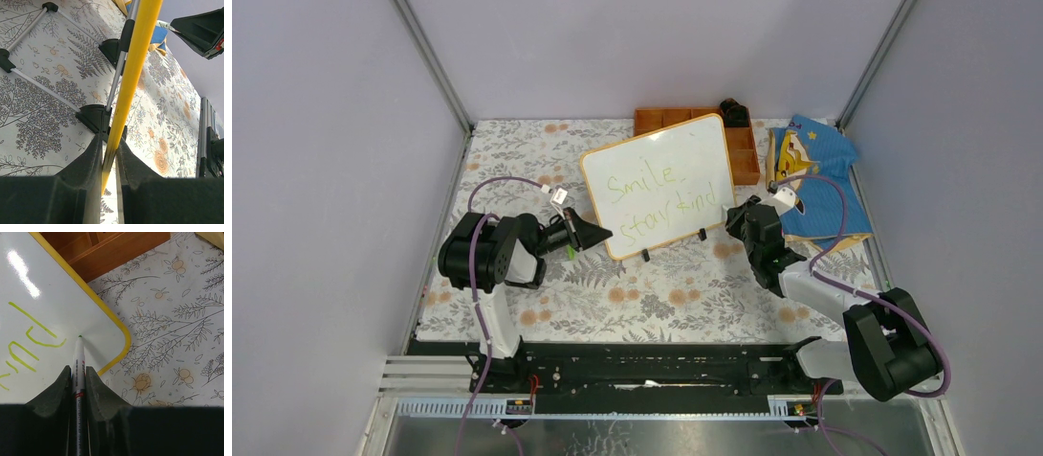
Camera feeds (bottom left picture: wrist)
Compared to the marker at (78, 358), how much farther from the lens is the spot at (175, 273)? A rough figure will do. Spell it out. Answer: eleven centimetres
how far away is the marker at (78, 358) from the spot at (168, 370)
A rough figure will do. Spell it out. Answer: twelve centimetres
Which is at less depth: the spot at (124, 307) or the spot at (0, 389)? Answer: the spot at (0, 389)
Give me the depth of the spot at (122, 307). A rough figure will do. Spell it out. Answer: twenty-seven centimetres
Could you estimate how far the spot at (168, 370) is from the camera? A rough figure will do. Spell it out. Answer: twenty-three centimetres
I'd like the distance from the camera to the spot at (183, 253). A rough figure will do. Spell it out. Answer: twenty-five centimetres
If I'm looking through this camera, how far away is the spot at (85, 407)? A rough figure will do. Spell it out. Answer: ten centimetres
